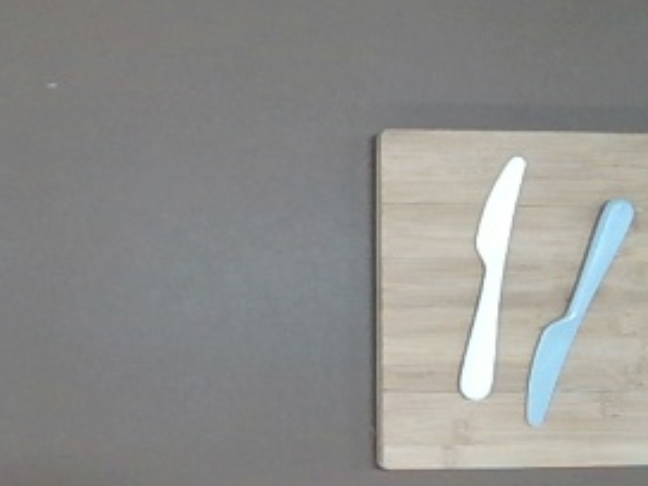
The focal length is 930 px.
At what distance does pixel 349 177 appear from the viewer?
0.672 m

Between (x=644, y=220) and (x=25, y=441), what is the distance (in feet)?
1.529

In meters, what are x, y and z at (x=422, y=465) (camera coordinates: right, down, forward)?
(0.069, 0.157, 0.647)

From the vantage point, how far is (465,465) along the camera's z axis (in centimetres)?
65.3

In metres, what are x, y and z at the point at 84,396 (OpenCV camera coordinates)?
(-0.166, 0.106, 0.618)

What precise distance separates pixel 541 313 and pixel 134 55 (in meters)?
0.339

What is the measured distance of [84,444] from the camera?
2.015ft

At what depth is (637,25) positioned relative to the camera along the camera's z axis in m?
0.727

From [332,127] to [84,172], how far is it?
0.583 ft

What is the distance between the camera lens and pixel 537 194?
68.3cm

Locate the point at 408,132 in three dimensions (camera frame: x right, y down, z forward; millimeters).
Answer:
(57, -75, 669)

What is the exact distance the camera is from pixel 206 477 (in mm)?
628

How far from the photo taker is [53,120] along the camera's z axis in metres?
0.637

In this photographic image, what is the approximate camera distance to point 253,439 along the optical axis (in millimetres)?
637

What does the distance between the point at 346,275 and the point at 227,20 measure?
19.8 centimetres

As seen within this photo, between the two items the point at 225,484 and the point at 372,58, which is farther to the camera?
the point at 372,58

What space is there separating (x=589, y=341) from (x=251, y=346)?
241mm

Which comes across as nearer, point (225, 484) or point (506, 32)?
point (225, 484)

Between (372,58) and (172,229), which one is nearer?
(172,229)

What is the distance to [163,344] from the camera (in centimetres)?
63.3

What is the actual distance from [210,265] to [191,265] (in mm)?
13
